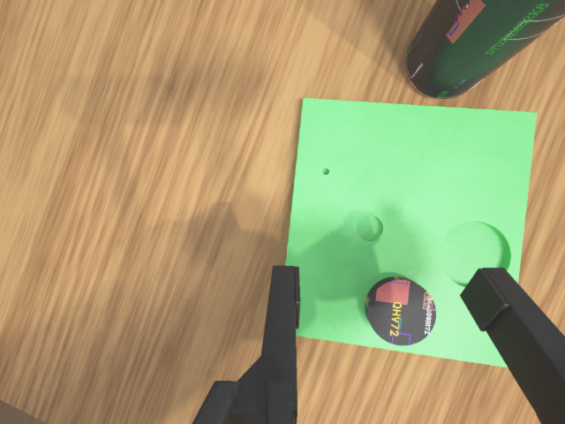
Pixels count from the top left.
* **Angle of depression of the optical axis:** 84 degrees
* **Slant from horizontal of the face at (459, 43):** 90 degrees
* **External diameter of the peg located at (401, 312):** 4 cm
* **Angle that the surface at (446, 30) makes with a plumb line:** 0 degrees
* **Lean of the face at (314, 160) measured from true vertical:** 90 degrees
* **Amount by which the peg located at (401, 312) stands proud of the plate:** 1 cm
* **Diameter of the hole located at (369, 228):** 2 cm
